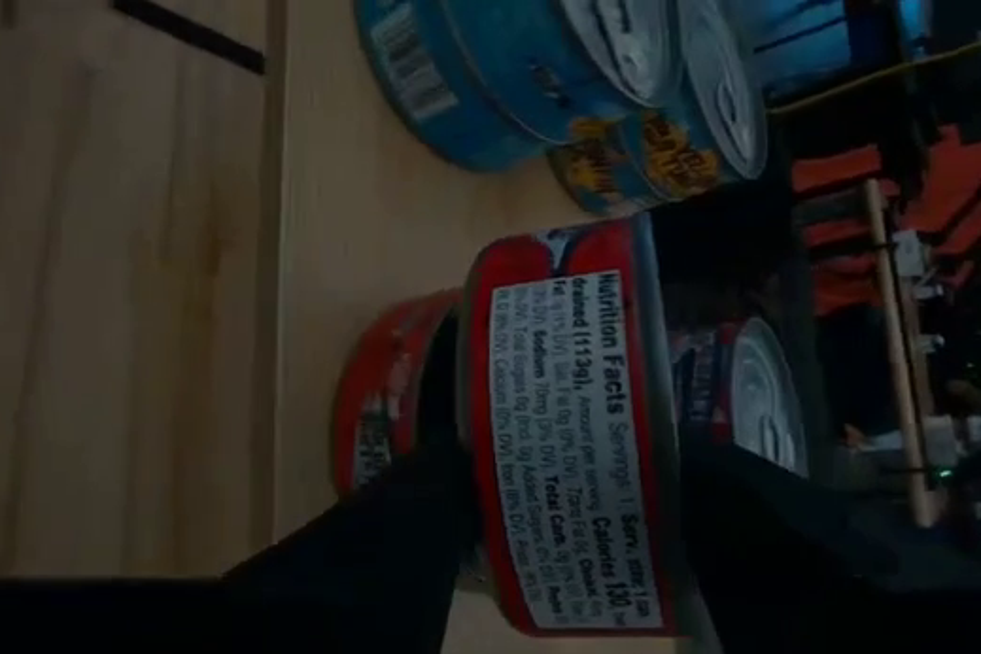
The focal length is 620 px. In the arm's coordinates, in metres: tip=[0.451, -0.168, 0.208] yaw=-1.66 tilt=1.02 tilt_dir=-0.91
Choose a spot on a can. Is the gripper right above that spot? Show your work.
Can: pixel (498, 68)
Going straight down, the gripper lands at: (335, 463)
Gap right in the picture ≈ 0.014 m
Gap up in the picture ≈ 0.104 m
Picture right, in the arm's axes = (cos(yaw), sin(yaw)) = (cos(-1.66), sin(-1.66)) = (-0.089, -0.996)
Picture up, in the arm's axes = (-sin(yaw), cos(yaw)) = (0.996, -0.089)
Move = gap right · picture right + gap up · picture up = 0.014 · (-0.089, -0.996) + 0.104 · (0.996, -0.089) = (0.102, -0.023) m
New position = tip + move = (0.451, -0.168) + (0.102, -0.023) = (0.553, -0.191) m
Distance to move = √(0.102² + (-0.023)²) = 0.105 m
Lined up (within 0.02 m)? 0.105 ≥ 0.02, so no
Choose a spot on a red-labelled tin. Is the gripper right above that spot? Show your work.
Red-labelled tin: pixel (566, 380)
Going straight down, the gripper lands at: (335, 463)
Gap right in the picture ≈ -0.019 m, after correcting for the viewing angle (in raw pixels, the point is right of the landing spot)
Gap up in the picture ≈ 0.007 m
Picture right, in the arm's axes = (cos(yaw), sin(yaw)) = (cos(-1.66), sin(-1.66)) = (-0.089, -0.996)
Picture up, in the arm's axes = (-sin(yaw), cos(yaw)) = (0.996, -0.089)
Move = gap right · picture right + gap up · picture up = -0.019 · (-0.089, -0.996) + 0.007 · (0.996, -0.089) = (0.009, 0.018) m
New position = tip + move = (0.451, -0.168) + (0.009, 0.018) = (0.460, -0.150) m
Distance to move = √(0.009² + 0.018²) = 0.02012 m
Lined up (within 0.02 m)? 0.02012 ≥ 0.02, so no
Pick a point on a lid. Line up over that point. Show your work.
Lid: pixel (724, 86)
Going straight down, the gripper lands at: (335, 463)
Gap right in the picture ≈ 0.123 m
Gap up in the picture ≈ 0.152 m
Picture right, in the arm's axes = (cos(yaw), sin(yaw)) = (cos(-1.66), sin(-1.66)) = (-0.089, -0.996)
Picture up, in the arm's axes = (-sin(yaw), cos(yaw)) = (0.996, -0.089)
Move = gap right · picture right + gap up · picture up = 0.123 · (-0.089, -0.996) + 0.152 · (0.996, -0.089) = (0.140, -0.136) m
New position = tip + move = (0.451, -0.168) + (0.140, -0.136) = (0.591, -0.304) m
Distance to move = √(0.140² + (-0.136)²) = 0.195 m
Lined up before the move (within 0.02 m)? 0.195 ≥ 0.02, so no
